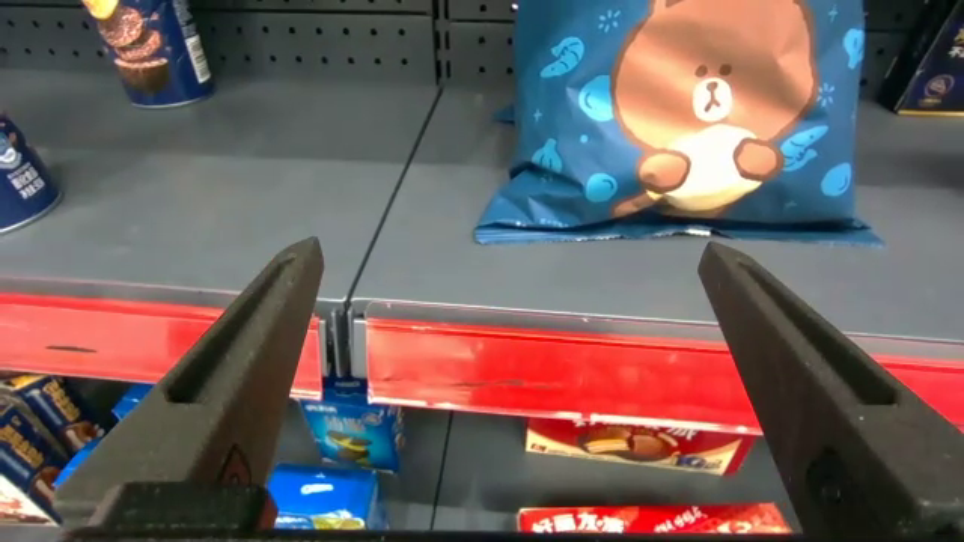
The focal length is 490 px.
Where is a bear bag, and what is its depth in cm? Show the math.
Pixel: (693, 122)
Edge pixels: (517, 122), (854, 122)
Apparent size = 854 - 517 = 337 px
Physical size ≈ 15.7 cm
Depth = focal length × physical size / apparent size = 490 × 15.7 / 337 = 22.8 cm
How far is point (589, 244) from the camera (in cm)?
25.9
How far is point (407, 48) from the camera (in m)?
0.427
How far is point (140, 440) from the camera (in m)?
0.067
